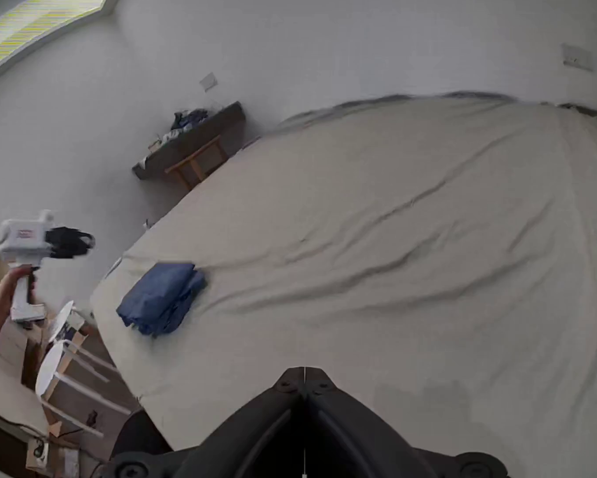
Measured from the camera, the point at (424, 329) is 0.264 m away.
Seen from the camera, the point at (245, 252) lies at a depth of 0.533 m.
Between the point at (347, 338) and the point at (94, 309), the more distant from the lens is the point at (94, 309).
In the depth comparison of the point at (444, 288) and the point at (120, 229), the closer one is the point at (444, 288).
